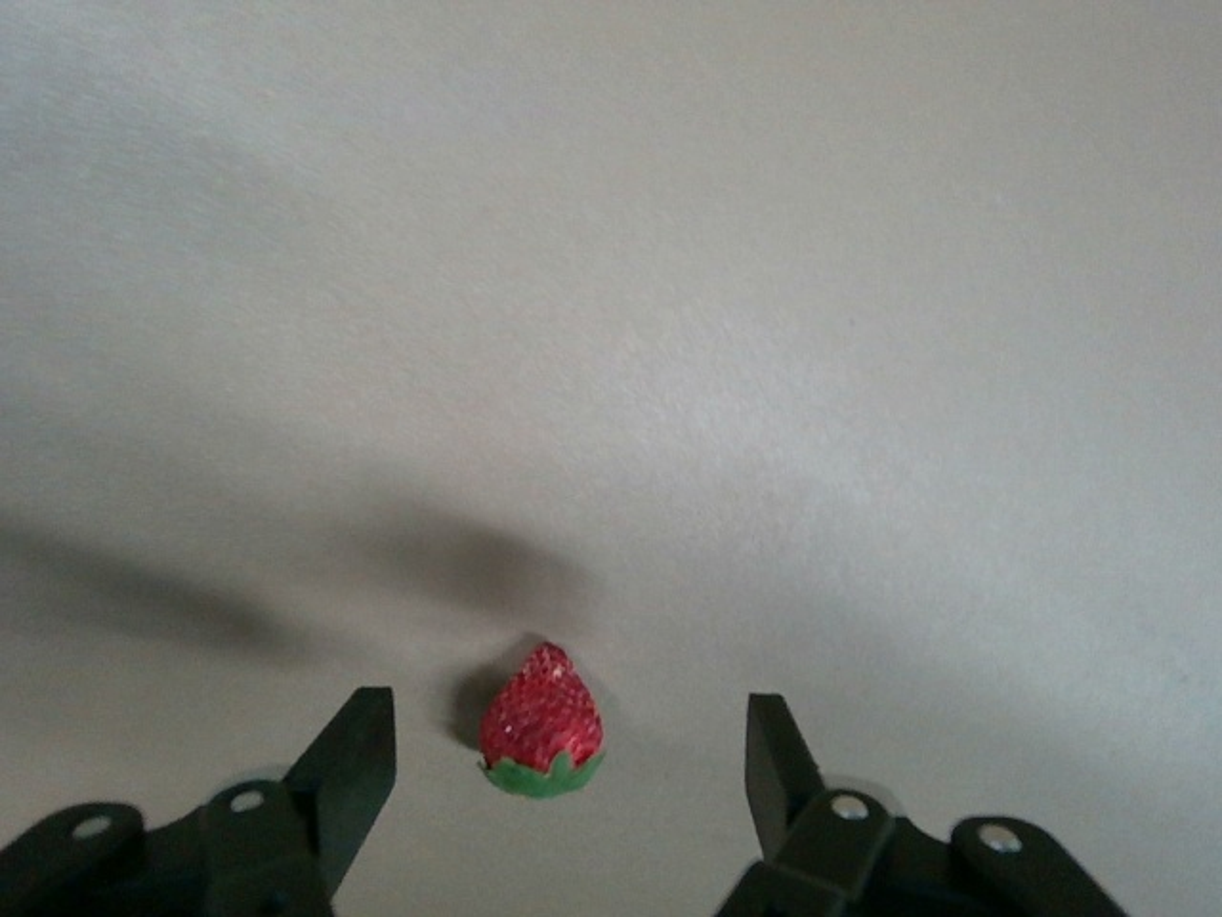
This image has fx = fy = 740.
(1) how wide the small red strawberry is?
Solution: 3.1 cm
